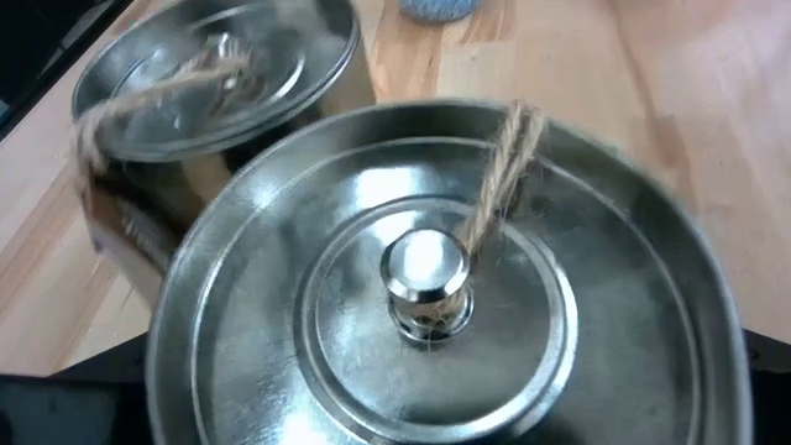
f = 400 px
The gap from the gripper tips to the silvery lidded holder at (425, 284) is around 0.034 metres.
